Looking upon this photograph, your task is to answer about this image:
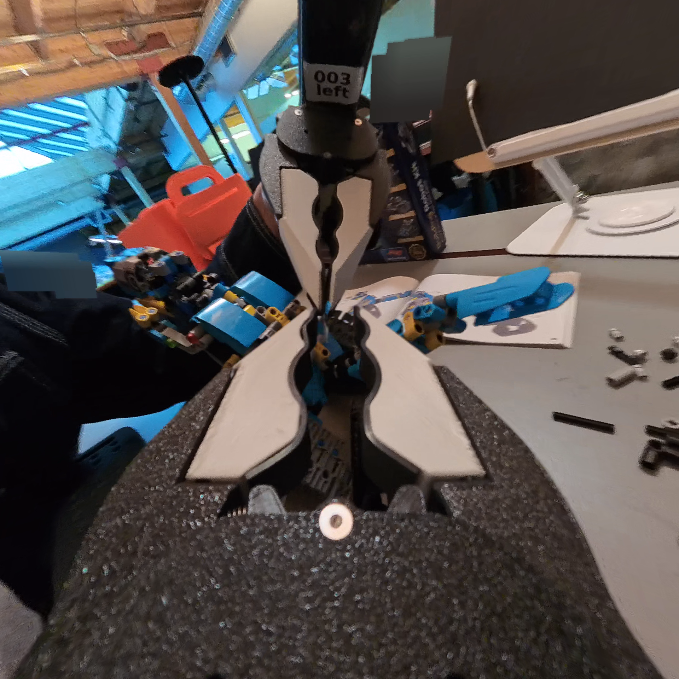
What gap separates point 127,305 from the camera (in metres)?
0.37

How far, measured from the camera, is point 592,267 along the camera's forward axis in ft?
1.01

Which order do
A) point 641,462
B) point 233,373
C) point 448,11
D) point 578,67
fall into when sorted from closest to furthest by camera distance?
point 233,373, point 641,462, point 578,67, point 448,11

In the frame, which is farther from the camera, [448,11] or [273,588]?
[448,11]

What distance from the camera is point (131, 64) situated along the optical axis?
4112 mm

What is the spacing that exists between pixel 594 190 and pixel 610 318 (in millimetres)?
2443

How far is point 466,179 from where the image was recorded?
2.32 meters

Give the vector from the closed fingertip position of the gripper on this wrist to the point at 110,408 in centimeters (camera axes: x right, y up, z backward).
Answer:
(-28.6, -10.2, -20.6)

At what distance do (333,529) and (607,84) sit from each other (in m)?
0.39

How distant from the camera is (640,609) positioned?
0.399 feet

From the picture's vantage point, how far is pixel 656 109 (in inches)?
8.37

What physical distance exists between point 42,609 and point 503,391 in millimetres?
417

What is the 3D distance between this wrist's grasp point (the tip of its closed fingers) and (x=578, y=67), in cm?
33.1

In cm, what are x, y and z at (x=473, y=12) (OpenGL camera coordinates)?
(14.8, 36.0, -31.4)

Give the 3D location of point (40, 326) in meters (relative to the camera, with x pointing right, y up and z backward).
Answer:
(-0.311, 0.013, -0.296)

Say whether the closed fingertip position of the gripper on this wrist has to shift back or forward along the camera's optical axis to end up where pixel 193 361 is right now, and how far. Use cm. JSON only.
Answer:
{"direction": "forward", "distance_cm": 22.7}

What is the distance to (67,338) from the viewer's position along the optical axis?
31.6 centimetres

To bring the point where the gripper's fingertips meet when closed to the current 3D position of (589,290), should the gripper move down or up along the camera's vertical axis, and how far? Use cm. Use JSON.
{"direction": "up", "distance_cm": 3.4}

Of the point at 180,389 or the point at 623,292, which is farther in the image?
the point at 180,389

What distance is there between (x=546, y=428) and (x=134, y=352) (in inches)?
17.01

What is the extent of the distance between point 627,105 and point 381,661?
0.39 meters

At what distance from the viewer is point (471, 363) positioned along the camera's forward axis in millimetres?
269

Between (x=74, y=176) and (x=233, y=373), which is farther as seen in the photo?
(x=74, y=176)

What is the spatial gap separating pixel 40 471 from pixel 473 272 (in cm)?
55.4

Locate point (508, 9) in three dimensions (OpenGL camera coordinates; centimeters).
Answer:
(17.1, 33.4, -28.9)

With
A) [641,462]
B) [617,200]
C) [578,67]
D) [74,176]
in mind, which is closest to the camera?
[641,462]

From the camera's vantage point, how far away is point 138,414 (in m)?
0.39
